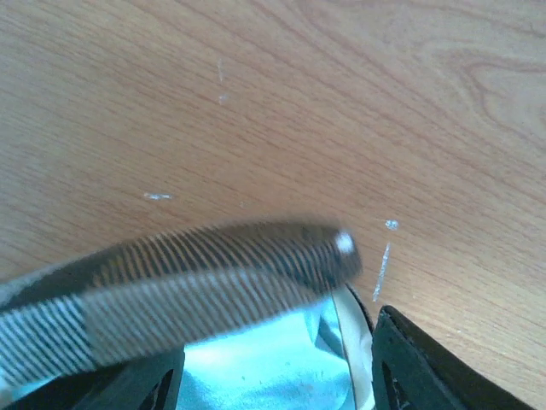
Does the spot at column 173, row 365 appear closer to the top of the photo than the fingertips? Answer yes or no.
no
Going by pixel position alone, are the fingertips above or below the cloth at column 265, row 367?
above
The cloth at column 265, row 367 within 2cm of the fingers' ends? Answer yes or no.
no
